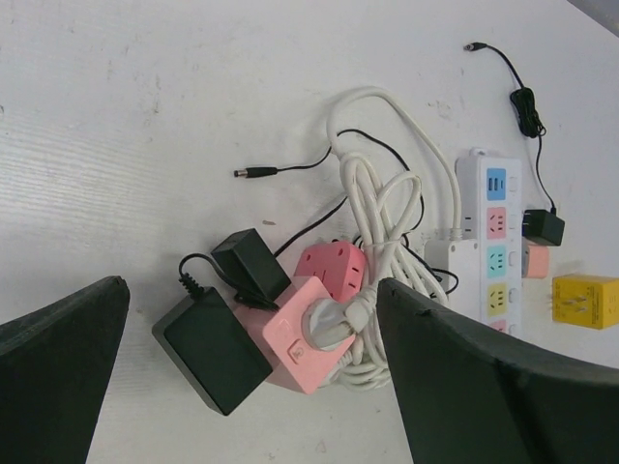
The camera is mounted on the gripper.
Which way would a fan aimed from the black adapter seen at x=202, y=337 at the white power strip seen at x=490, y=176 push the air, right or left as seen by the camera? right
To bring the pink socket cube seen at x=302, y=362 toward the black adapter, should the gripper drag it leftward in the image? yes
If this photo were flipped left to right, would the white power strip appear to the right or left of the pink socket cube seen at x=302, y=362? left
